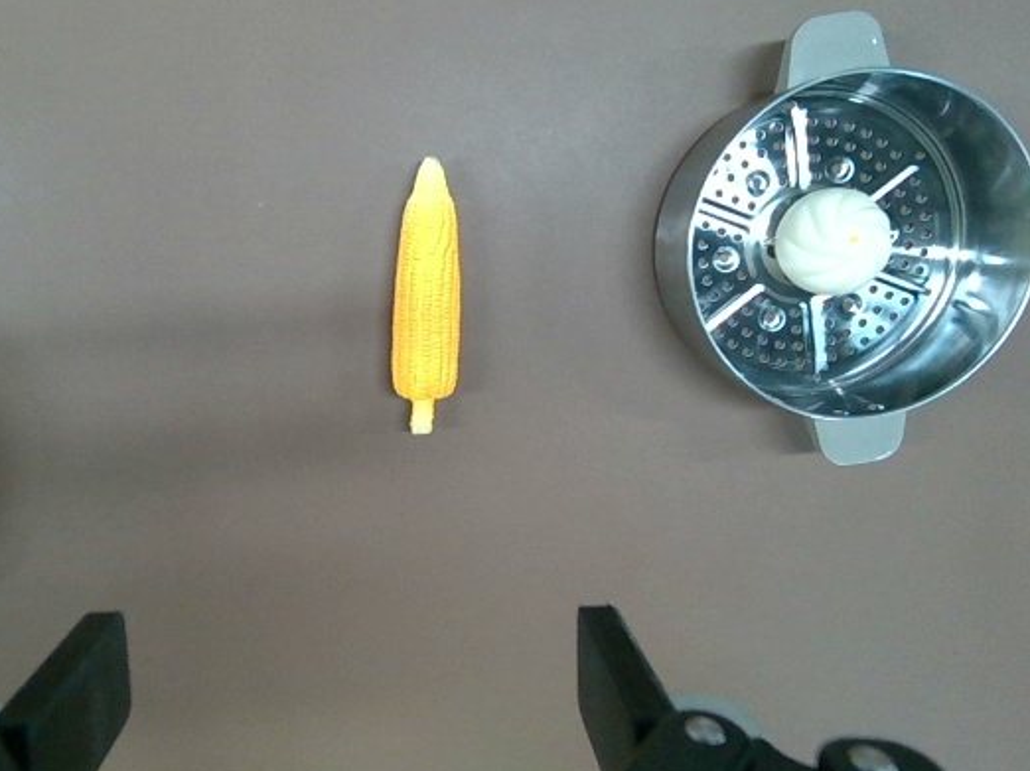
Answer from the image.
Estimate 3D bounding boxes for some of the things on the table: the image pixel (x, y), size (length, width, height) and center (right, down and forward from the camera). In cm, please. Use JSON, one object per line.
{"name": "yellow corn cob", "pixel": [425, 351], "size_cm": [20.0, 4.9, 3.8], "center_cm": [-6.8, -6.6, 57.2]}

